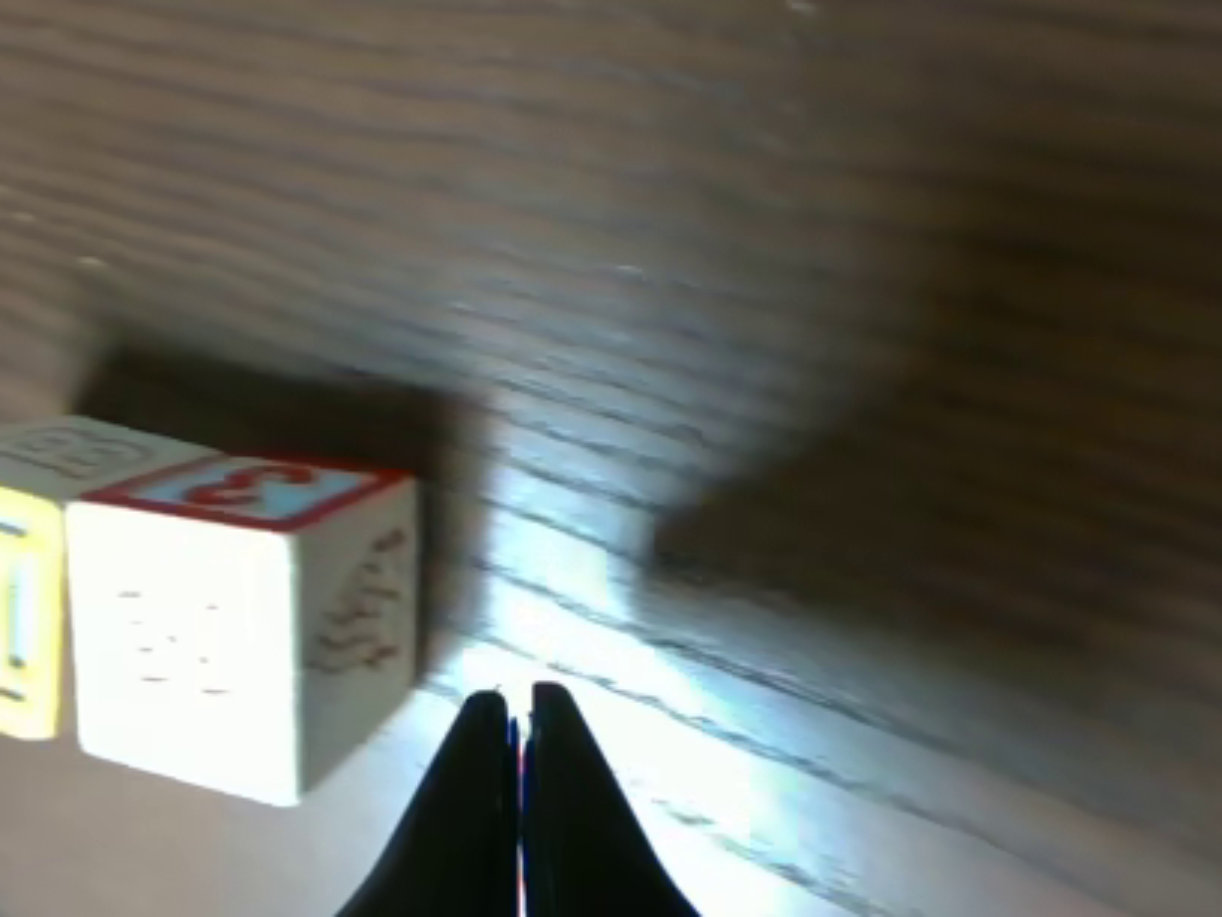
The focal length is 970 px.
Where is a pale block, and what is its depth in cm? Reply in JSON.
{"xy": [243, 569], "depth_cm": 10.1}
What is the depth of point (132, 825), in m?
0.153
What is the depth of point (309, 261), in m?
0.126
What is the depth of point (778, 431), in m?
0.108
